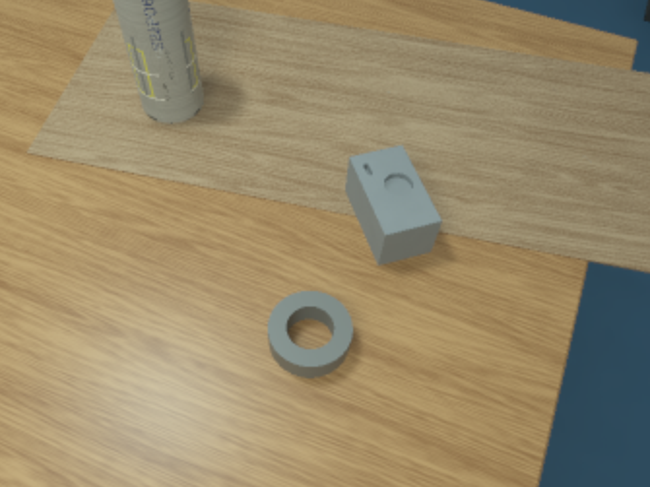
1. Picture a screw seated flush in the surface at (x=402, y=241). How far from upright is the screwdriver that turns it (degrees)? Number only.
89
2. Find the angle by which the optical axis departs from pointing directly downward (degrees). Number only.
35
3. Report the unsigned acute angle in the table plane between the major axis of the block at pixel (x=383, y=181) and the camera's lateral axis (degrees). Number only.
72
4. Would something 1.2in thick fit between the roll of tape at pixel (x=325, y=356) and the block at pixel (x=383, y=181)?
Yes
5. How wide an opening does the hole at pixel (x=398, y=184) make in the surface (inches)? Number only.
0.8
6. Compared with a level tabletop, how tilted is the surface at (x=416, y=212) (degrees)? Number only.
0
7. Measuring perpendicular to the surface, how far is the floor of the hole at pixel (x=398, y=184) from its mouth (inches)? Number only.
0.2
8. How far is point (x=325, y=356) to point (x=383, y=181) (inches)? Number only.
5.4
